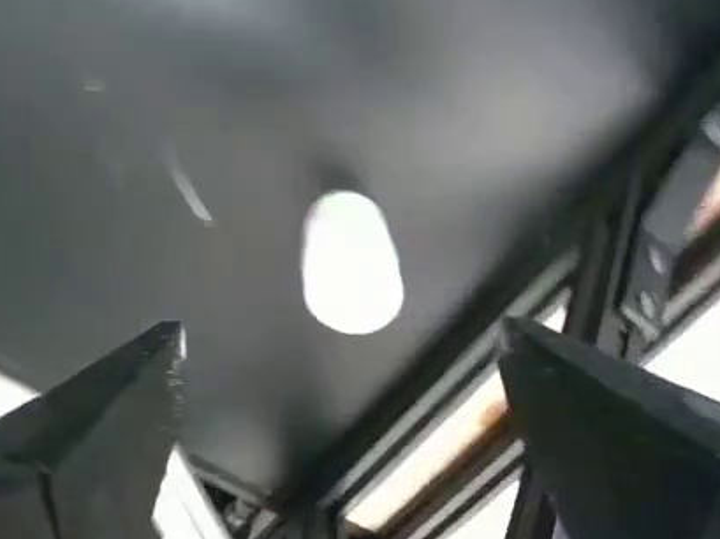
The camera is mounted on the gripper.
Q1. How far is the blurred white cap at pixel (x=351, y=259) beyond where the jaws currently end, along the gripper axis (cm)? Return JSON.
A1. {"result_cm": 10.0}

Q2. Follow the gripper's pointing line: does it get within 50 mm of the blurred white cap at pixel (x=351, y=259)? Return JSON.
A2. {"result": true}

